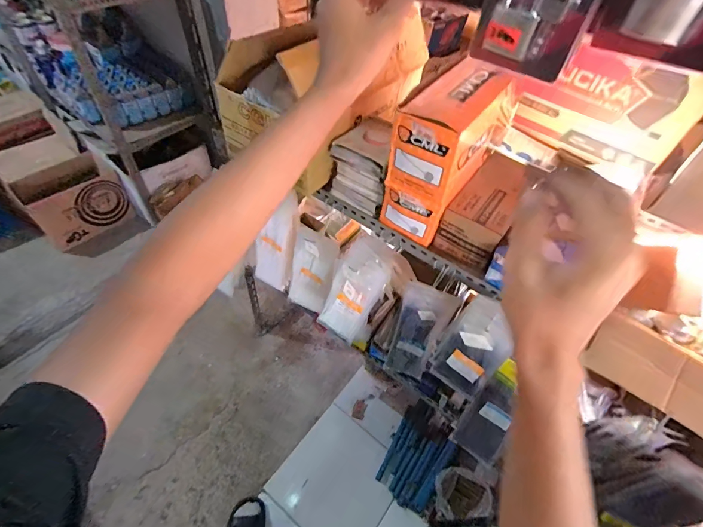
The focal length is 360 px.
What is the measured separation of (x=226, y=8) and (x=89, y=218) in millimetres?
1266

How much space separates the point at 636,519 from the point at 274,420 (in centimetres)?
123.4

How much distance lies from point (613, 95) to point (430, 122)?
57.0 centimetres

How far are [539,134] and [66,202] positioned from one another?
2166 millimetres

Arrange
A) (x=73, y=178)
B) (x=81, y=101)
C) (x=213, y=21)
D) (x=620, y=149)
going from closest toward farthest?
1. (x=620, y=149)
2. (x=213, y=21)
3. (x=81, y=101)
4. (x=73, y=178)

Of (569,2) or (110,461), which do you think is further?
(110,461)

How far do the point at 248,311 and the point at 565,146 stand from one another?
1.44m

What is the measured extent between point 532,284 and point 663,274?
0.55m

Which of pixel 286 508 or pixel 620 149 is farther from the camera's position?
pixel 286 508

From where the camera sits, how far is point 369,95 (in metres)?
0.78

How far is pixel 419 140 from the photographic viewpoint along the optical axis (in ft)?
1.81

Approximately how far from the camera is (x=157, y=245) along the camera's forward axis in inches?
11.44

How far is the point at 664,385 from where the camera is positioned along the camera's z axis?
53.8 centimetres

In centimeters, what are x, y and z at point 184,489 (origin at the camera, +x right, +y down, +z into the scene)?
(-62.7, 84.7, 134.2)

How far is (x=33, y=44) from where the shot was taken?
1.94m

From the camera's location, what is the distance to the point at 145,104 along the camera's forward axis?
1.79m

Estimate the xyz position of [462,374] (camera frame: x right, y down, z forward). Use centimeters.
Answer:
(20.3, 20.4, 65.6)

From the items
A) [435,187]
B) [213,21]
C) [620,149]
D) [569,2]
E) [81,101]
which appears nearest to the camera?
[569,2]

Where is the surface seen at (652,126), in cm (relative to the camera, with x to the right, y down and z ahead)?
(66.3, -30.2, 78.7)

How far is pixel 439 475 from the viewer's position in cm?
134.5

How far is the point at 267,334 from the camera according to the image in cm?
172.3

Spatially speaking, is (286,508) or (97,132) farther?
(97,132)

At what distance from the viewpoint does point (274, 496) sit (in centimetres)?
132.2
